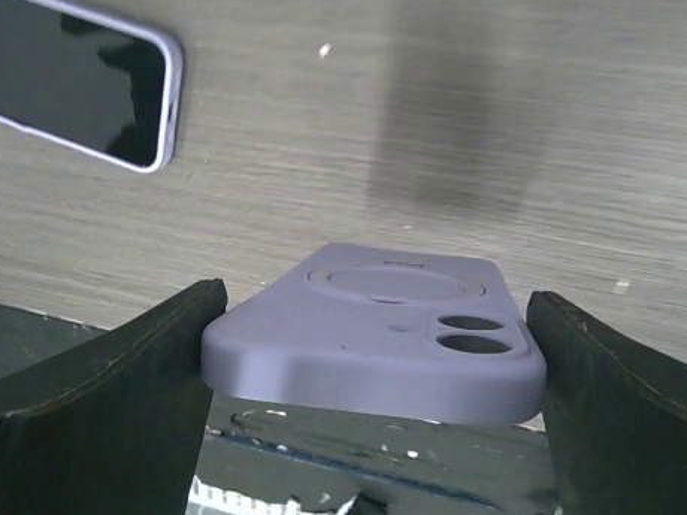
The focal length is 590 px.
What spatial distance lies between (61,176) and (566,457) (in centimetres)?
32.9

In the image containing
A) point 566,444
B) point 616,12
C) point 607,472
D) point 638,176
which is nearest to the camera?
point 607,472

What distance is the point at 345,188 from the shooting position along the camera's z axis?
0.994ft

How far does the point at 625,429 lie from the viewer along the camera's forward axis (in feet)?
0.29

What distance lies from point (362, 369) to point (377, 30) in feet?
0.67

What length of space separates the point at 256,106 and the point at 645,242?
204 millimetres

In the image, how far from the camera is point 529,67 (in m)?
0.25

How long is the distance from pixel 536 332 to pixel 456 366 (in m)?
0.04

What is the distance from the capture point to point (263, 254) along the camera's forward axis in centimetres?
33.3

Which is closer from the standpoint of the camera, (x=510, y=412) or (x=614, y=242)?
(x=510, y=412)

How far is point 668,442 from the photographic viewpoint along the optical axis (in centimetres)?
7.4

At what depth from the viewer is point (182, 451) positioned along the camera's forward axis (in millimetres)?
125

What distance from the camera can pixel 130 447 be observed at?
100 mm

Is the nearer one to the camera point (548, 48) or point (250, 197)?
point (548, 48)

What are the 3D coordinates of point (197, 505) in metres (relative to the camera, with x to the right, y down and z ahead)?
(-0.102, 0.175, 0.427)

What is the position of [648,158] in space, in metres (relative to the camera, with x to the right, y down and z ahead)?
(0.138, -0.044, 0.252)

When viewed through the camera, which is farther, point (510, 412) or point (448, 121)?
point (448, 121)

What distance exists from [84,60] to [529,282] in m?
0.26

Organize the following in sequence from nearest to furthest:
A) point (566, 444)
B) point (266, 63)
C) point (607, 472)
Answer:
point (607, 472) < point (566, 444) < point (266, 63)

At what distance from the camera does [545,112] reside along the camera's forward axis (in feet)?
0.85

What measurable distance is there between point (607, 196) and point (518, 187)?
4.1cm

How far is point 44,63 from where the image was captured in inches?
12.54

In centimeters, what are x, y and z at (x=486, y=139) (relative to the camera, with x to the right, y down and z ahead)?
(6.8, -5.6, 27.2)
